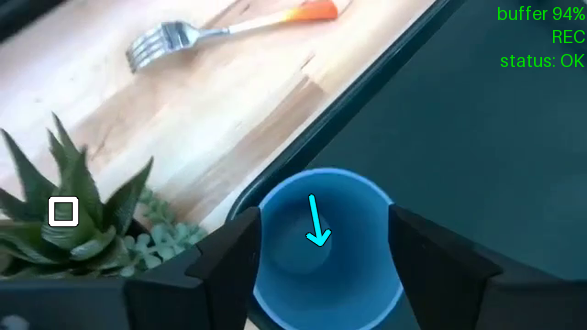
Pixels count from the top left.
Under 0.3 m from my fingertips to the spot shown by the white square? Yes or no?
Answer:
Yes
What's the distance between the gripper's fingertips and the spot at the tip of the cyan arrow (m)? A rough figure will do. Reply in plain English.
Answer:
I estimate 0.14 m.
